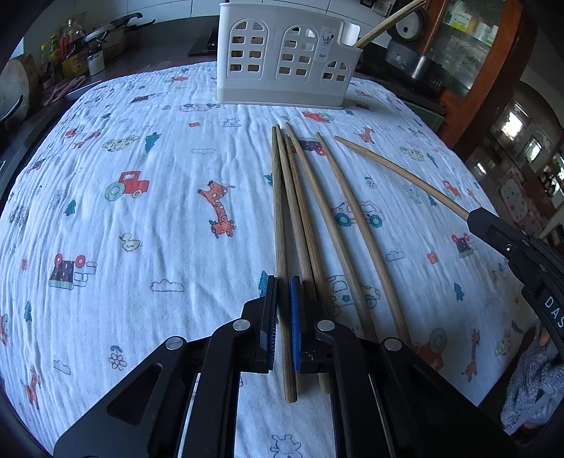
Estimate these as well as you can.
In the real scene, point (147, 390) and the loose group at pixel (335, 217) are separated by 16.1 cm, point to point.
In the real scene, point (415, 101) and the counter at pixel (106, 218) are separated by 102.5 cm, point to point.
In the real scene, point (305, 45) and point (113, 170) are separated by 25.5 cm, point to point.
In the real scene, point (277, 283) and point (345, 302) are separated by 4.9 cm, point to point.
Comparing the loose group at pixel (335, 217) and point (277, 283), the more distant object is the loose group at pixel (335, 217).
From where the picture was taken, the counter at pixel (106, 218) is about 12.9 cm away.
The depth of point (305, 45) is 19.4 cm.
